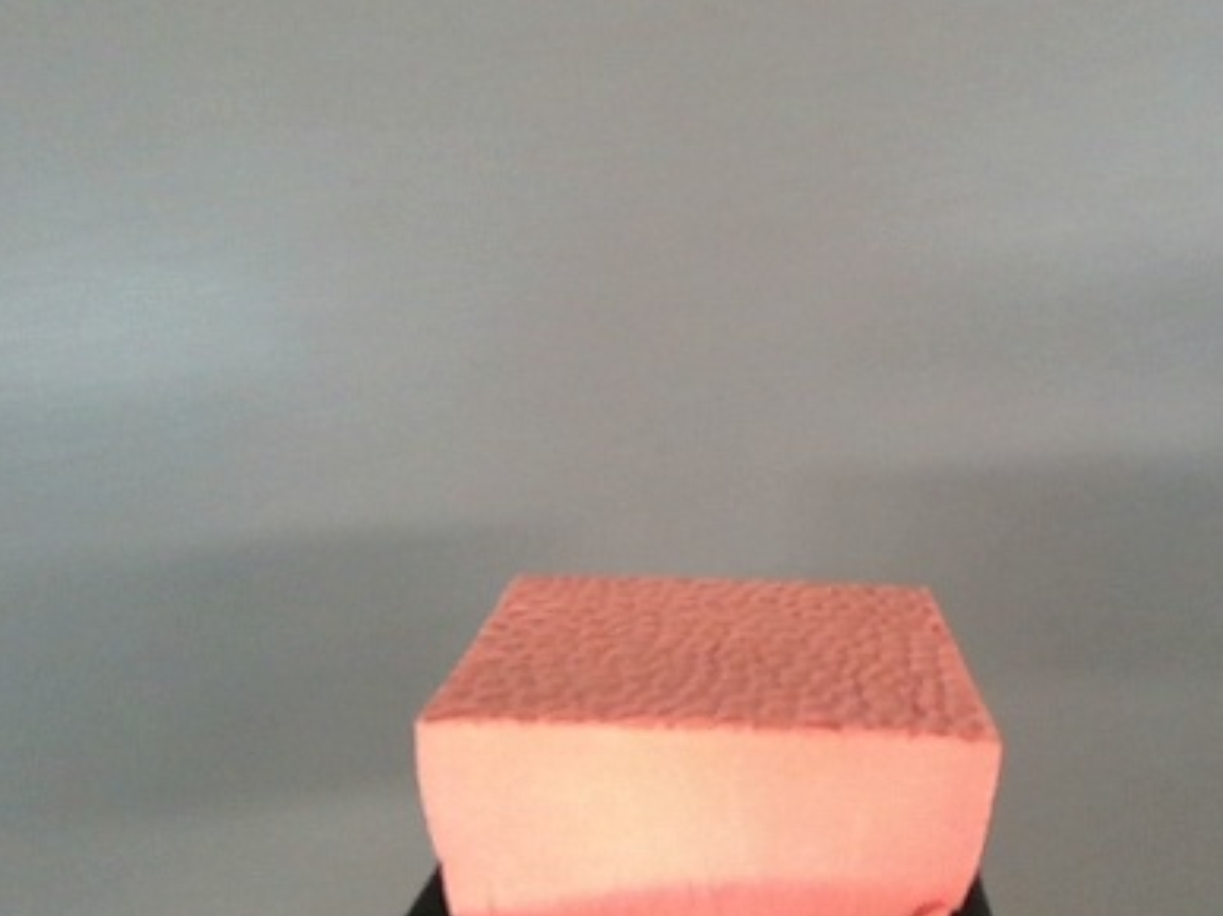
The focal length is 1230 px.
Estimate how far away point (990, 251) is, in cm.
34.0
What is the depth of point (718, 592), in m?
0.170
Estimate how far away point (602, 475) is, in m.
0.341
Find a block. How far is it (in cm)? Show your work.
Position in the image: (706, 791)
Endpoints: (450, 893), (962, 893)
Span in pixels = 962 − 450 = 512 px
Actual span ≈ 5.5 cm
Distance from the camera = focal length × actual span / span in pixels = 1230 × 5.5 / 512 = 13.2 cm
